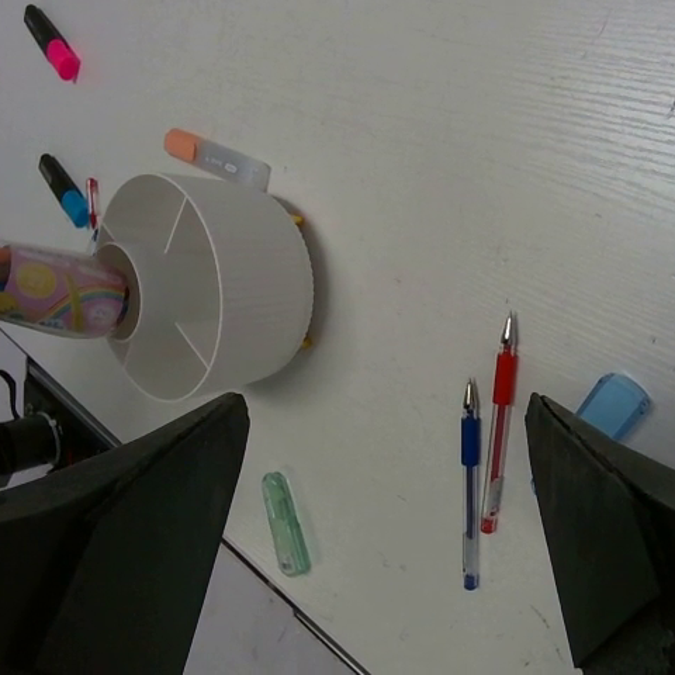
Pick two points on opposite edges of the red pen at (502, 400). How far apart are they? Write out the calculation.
Real span ≈ 13.7 cm
Edge pixels: (488, 533), (512, 314)
Span in pixels = √((512 − 488)² + (533 − 314)²) = 220 px
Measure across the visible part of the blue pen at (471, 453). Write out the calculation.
Real span ≈ 13.7 cm
Edge pixels: (471, 380), (471, 589)
Span in pixels = 589 − 380 = 209 px
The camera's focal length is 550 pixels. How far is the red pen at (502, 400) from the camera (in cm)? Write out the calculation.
Distance from the camera = focal length × real span / span in pixels = 550 × 13.7 / 220 = 34.2 cm
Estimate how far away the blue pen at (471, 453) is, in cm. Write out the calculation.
Distance from the camera = focal length × real span / span in pixels = 550 × 13.7 / 209 = 36.1 cm
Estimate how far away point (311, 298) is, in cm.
38.3
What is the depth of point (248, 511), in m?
0.490
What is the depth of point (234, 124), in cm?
43.0
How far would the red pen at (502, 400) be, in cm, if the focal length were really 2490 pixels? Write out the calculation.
Distance from the camera = focal length × real span / span in pixels = 2490 × 13.7 / 220 = 155.1 cm
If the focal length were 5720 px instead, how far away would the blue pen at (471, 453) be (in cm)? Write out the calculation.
Distance from the camera = focal length × real span / span in pixels = 5720 × 13.7 / 209 = 374.9 cm
